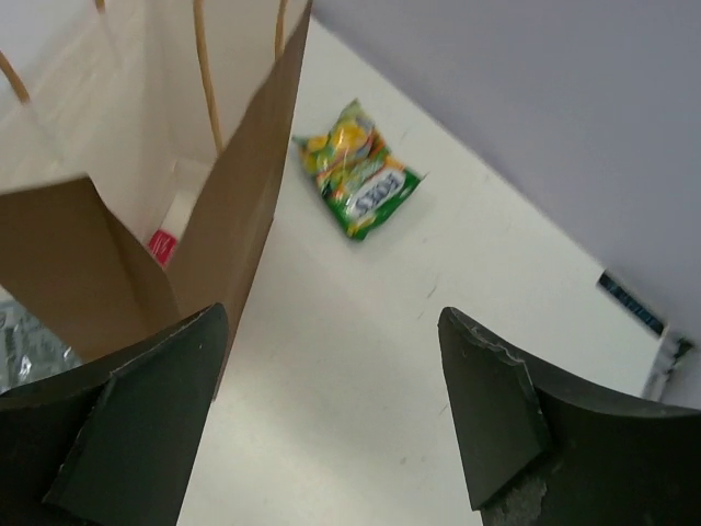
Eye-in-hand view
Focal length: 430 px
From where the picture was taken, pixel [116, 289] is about 231mm away.
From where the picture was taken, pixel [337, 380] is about 436mm away.
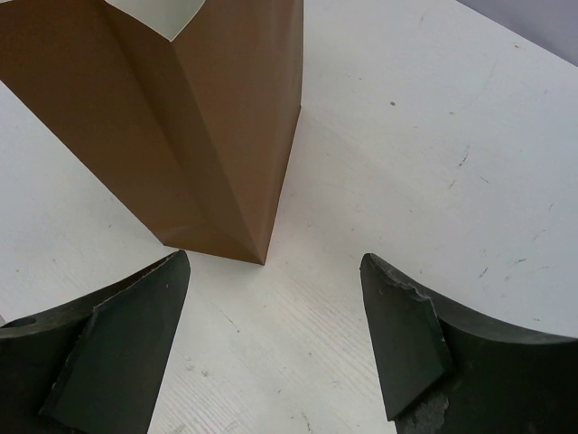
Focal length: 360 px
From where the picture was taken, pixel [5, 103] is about 455mm away.
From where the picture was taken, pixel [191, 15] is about 133mm away.
